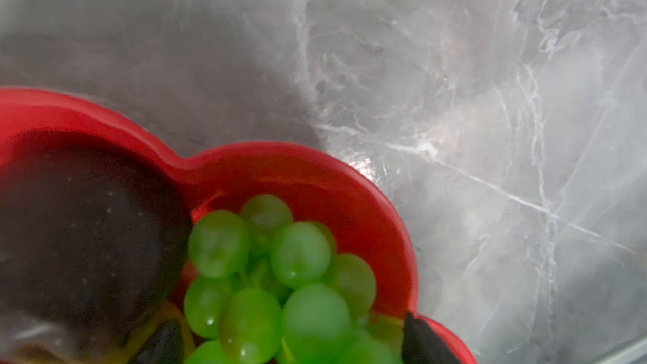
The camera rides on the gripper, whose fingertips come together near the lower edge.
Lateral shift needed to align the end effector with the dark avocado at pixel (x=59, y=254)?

0.053 meters left.

